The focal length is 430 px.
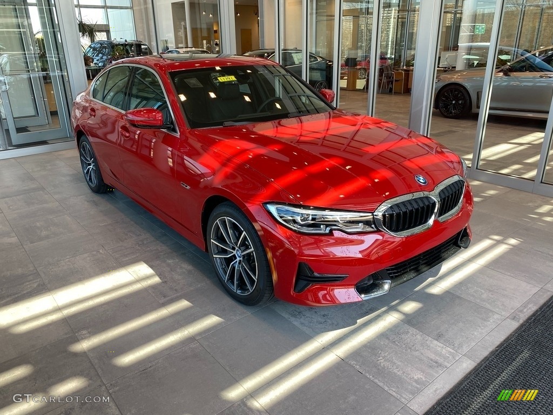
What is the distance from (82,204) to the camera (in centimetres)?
479

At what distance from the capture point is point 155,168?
10.9 feet

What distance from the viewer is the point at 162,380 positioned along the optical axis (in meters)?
2.23

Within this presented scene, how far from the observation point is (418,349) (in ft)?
7.89

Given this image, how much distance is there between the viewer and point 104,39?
8.92 meters

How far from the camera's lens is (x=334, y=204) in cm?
228

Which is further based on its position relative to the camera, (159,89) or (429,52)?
(429,52)

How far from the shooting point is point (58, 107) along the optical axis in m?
7.75

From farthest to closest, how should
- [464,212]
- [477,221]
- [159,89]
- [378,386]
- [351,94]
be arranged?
[351,94] > [477,221] > [159,89] > [464,212] > [378,386]

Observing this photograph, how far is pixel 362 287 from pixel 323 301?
24 cm

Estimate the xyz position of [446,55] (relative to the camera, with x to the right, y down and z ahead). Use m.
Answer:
(2.32, -2.07, 5.81)

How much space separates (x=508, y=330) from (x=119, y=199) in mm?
4066

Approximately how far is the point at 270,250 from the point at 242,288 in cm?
58

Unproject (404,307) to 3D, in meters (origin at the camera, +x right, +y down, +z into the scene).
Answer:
(0.84, 0.66, 2.79)

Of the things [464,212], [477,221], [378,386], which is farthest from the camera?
[477,221]

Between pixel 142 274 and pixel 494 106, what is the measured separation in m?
4.70

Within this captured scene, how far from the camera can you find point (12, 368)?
92.4 inches

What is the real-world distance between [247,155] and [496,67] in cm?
403

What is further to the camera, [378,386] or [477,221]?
[477,221]

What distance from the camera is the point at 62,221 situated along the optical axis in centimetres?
434

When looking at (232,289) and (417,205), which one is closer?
(417,205)

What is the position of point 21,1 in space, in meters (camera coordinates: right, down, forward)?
(-4.23, -3.41, 7.08)

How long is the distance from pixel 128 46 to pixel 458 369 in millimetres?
9203
